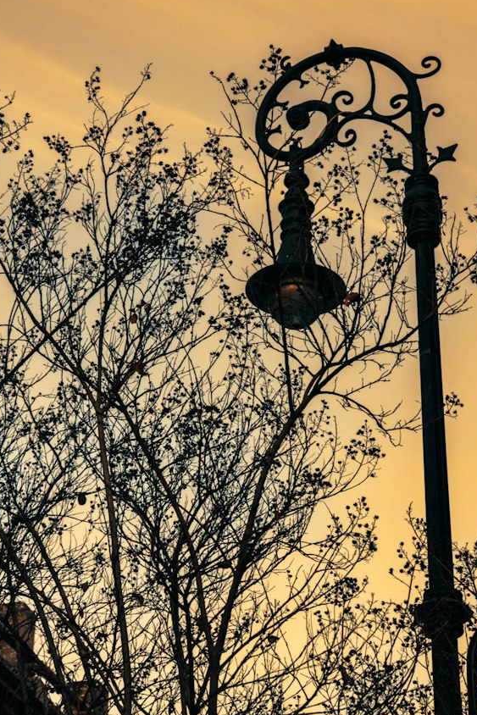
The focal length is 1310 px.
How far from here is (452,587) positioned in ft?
25.0

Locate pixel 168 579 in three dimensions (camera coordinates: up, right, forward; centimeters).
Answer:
(-160, -51, 947)

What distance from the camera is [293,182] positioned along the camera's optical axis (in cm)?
1009

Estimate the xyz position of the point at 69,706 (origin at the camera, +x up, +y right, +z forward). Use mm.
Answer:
(-2492, -1203, 9399)

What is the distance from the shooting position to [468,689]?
771cm

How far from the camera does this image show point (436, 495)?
7816mm

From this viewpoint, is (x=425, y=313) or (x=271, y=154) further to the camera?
(x=271, y=154)

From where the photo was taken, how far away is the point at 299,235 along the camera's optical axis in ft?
32.0

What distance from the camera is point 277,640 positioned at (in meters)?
9.82

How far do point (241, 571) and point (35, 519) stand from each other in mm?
1772

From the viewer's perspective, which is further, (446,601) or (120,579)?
(120,579)

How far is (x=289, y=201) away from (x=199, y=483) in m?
2.25

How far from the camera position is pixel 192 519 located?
382 inches

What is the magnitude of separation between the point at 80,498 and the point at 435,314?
11.0ft

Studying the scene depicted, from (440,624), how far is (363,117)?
408cm

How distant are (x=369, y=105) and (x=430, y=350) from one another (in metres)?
2.42

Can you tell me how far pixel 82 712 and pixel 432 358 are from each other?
3520 millimetres

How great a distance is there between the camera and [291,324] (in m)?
9.66

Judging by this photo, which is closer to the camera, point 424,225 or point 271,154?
point 424,225

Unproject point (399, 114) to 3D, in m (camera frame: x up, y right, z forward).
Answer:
(1.79, 1.19, 9.68)

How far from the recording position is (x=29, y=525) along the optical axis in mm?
9670
